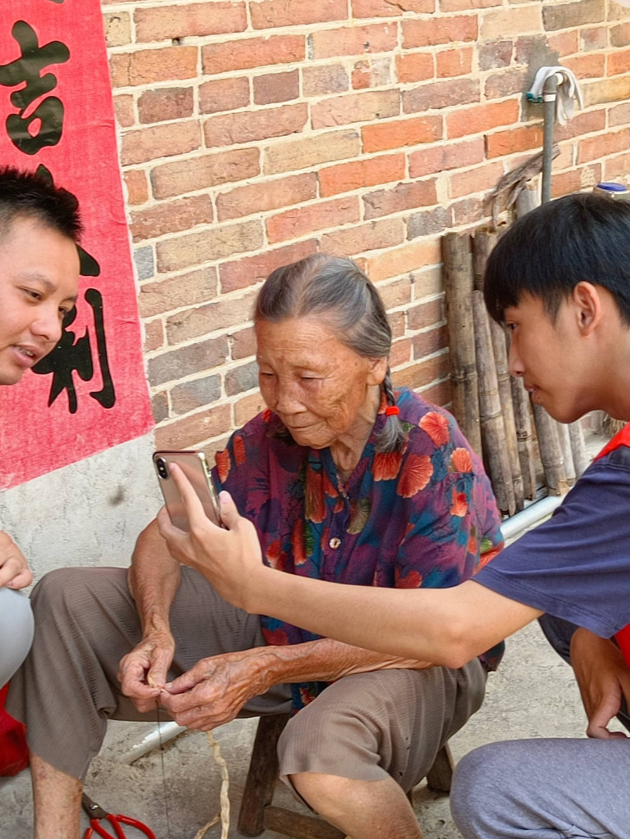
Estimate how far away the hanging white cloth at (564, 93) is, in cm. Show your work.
Edges: (537, 71), (583, 109)
True size ≈ 20.0 cm
Size in the image = sqrt((583 - 537)^2 + (109 - 71)^2) = 60 px
Focal length ≈ 1240 px
Distance = focal length * true size / size in the image = 1240 * 20.0 / 60 = 413.3 cm
